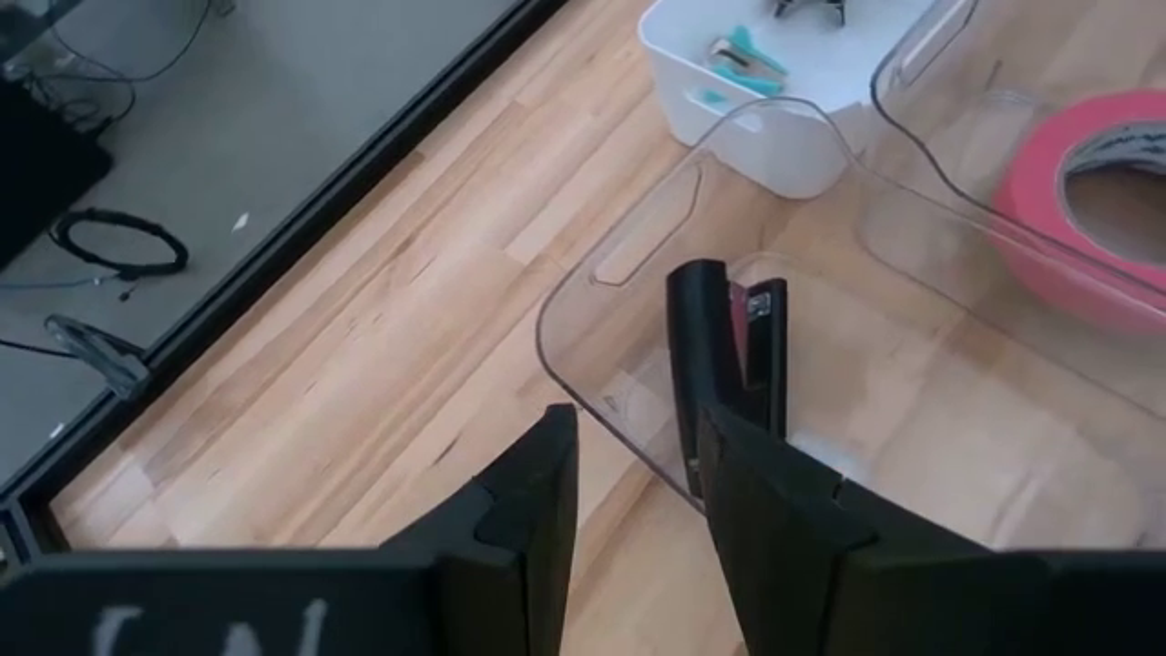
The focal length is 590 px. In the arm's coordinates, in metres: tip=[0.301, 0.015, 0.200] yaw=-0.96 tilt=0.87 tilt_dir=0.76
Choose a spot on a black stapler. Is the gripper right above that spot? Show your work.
Black stapler: at (724, 356)
Where the gripper would land: (683, 578)
Offset right in the image ~ 0.029 m
Offset up in the image ~ 0.092 m
Image right, in the arm's axes = (cos(yaw), sin(yaw)) = (cos(-0.96), sin(-0.96)) = (0.574, -0.819)
Image up, in the arm's axes = (-sin(yaw), cos(yaw)) = (0.819, 0.574)
Move = offset right * image right + offset up * image up = 0.029 * (0.574, -0.819) + 0.092 * (0.819, 0.574) = (0.092, 0.029) m
Target = tip + move = (0.301, 0.015) + (0.092, 0.029) = (0.393, 0.044) m
Length of the move = sqrt(0.092**2 + 0.029**2) = 0.096 m
Lined up (within 0.02 m)? 0.096 >= 0.02, so no
